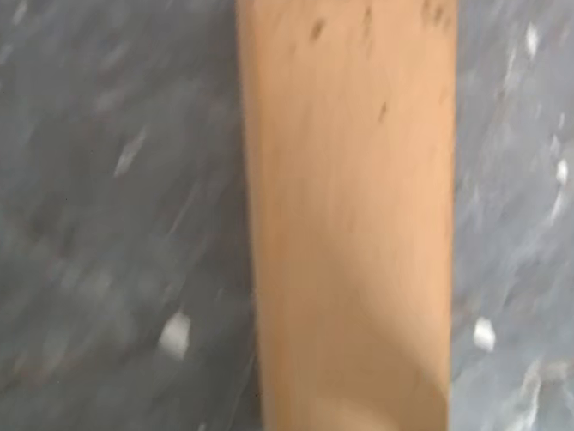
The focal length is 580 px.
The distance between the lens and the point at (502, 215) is 0.102m.
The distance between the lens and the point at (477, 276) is 0.104m.
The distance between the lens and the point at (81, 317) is 0.088m.
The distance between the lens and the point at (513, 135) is 0.098m.
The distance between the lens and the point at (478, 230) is 0.101m.
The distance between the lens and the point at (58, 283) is 0.085m.
